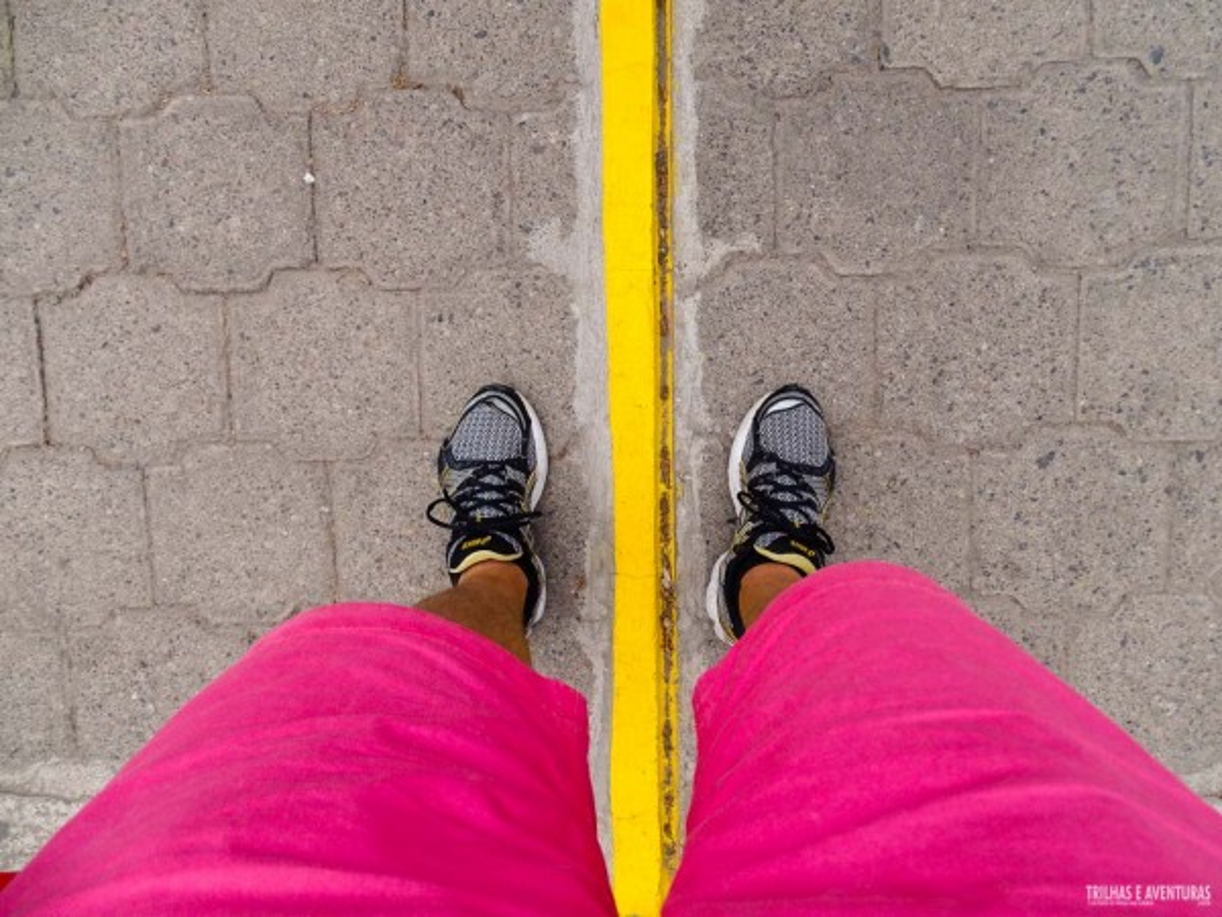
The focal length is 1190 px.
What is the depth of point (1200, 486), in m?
1.324
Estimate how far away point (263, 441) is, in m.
1.364
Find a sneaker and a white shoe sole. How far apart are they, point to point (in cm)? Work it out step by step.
Sneaker: at (774, 498), depth ≈ 130.5 cm
White shoe sole: at (734, 492), depth ≈ 135.3 cm
Gap across the image ≈ 4.0 cm
Depth gap = 135.3 − 130.5 = 4.8 cm
Straight-line distance = √(gap across the image² + depth gap²) = √(4.0² + 4.8²) = 6.2 cm
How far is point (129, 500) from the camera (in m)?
1.383
